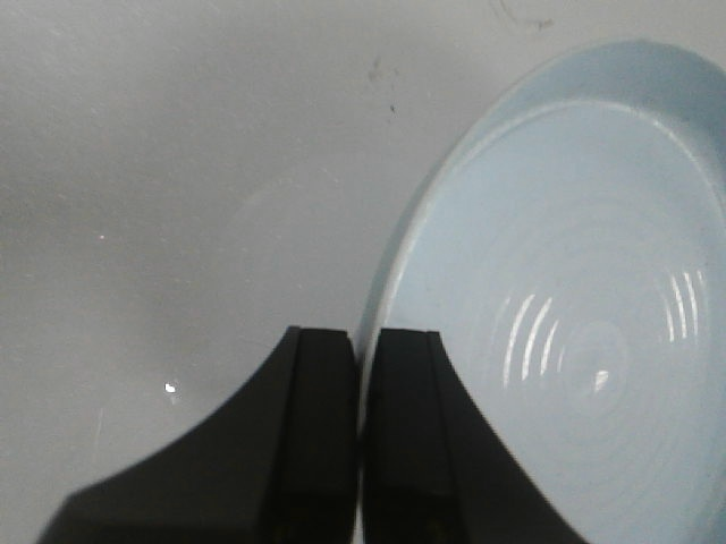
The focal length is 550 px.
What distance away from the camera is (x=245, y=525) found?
61mm

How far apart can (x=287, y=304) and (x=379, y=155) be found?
0.070 meters

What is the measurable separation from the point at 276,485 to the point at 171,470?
0.013 meters

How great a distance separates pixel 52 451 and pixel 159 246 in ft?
0.239

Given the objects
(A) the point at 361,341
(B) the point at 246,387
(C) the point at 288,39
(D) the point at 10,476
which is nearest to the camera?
(B) the point at 246,387

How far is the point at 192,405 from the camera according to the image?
0.644 ft

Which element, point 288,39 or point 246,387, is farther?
point 288,39

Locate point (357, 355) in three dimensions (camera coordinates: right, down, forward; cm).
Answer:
(-0.1, 2.4, 12.1)

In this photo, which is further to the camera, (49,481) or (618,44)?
(49,481)

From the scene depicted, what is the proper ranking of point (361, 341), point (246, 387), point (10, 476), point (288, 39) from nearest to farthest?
point (246, 387) → point (361, 341) → point (10, 476) → point (288, 39)

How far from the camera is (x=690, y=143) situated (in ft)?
0.570

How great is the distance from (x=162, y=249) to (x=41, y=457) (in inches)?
2.95

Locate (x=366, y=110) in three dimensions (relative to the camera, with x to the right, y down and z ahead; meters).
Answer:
(0.001, -0.055, 0.224)

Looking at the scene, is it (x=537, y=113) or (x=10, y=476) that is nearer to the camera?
(x=537, y=113)

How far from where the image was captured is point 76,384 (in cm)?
18.2

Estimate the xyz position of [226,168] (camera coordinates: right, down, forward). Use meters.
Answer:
(-0.050, -0.028, 0.202)

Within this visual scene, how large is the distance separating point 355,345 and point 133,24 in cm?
13.6

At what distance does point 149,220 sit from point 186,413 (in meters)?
0.068

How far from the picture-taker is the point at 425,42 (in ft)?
0.771

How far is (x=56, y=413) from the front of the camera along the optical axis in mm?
180

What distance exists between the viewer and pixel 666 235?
17.4 centimetres

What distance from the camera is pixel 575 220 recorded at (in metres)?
0.157

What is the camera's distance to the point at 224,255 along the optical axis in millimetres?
201
